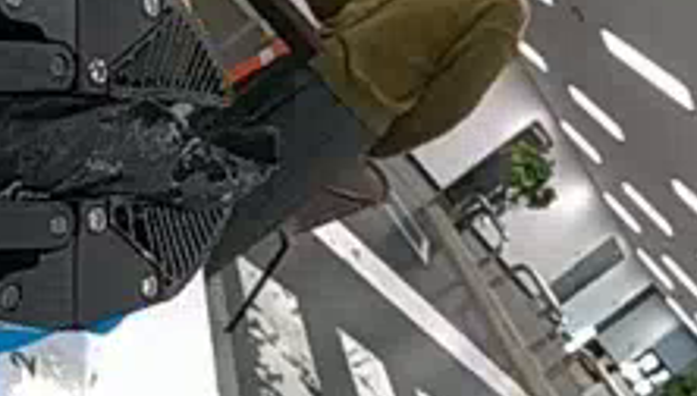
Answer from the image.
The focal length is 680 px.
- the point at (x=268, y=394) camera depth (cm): 243.1
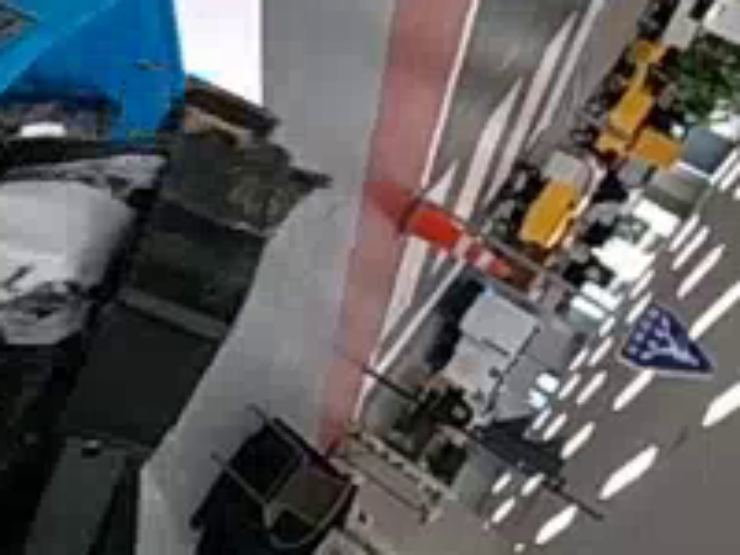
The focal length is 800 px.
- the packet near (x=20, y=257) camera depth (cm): 17.2
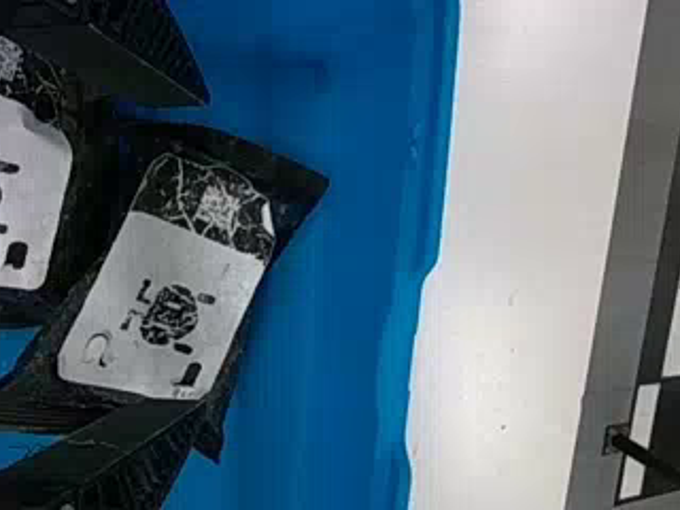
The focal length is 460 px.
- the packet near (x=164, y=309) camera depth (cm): 17.8
